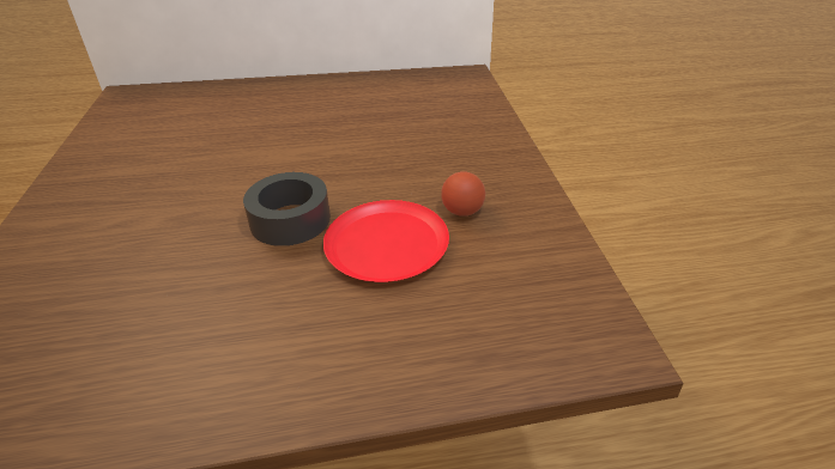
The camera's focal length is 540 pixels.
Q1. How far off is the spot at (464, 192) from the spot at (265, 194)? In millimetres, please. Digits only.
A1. 292

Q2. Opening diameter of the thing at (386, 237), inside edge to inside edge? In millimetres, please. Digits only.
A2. 171

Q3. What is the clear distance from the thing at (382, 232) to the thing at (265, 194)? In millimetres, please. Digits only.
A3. 13

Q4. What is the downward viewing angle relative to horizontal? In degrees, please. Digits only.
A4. 40

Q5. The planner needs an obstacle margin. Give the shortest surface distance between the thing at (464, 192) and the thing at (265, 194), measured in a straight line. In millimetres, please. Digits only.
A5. 166

